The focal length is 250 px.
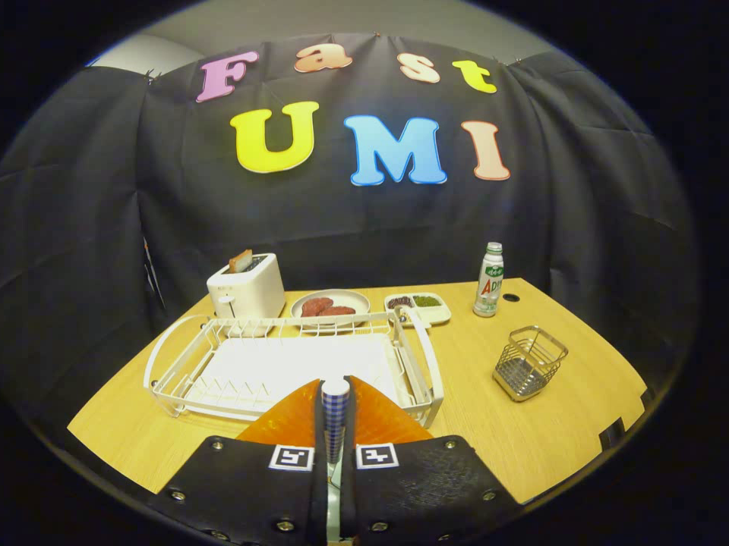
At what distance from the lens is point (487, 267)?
1.721ft

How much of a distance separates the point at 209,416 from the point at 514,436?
1.484ft

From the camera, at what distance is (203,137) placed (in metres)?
0.638

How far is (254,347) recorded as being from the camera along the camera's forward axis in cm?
45.8

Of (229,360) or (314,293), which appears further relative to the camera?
(314,293)

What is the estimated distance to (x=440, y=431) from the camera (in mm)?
258

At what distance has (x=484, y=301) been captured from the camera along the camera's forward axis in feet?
1.787

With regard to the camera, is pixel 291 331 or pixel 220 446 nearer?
pixel 220 446

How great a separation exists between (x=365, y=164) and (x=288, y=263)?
473 millimetres

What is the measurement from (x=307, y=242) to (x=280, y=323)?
0.415m

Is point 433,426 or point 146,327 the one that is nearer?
point 433,426

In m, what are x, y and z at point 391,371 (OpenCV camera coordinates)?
(0.050, 0.191, 0.394)

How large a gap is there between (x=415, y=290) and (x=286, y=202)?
0.528 meters

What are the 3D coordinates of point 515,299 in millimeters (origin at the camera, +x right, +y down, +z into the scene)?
(454, 83, 640)

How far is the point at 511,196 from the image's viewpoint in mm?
855

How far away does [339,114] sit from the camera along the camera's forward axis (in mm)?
707

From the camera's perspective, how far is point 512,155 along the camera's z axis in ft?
2.674

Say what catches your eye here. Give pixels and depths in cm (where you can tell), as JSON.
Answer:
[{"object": "bottle", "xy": [490, 280], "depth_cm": 52.2}, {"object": "white wire dish rack", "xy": [290, 364]}, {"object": "spoon", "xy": [335, 412], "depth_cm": 9.8}, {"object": "orange plate", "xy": [377, 422]}, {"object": "metal wire basket", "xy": [528, 362]}, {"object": "small two-part dish", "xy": [418, 305]}]
